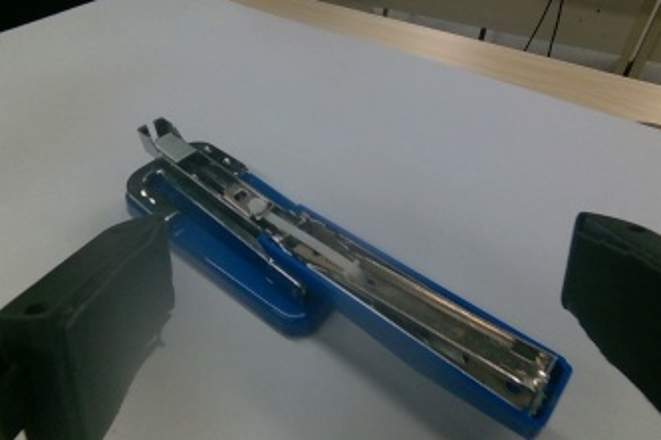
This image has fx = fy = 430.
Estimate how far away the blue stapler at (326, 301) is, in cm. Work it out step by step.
Actual span: about 4.4 cm
Edges: (307, 334), (363, 242)
Span in the image = sqrt((363 - 307)^2 + (334 - 242)^2) = 108 px
Distance = focal length * actual span / span in the image = 430 * 4.4 / 108 = 17.5 cm
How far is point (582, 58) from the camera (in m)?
1.255
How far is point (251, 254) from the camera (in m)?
0.186
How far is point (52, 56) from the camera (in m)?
0.382
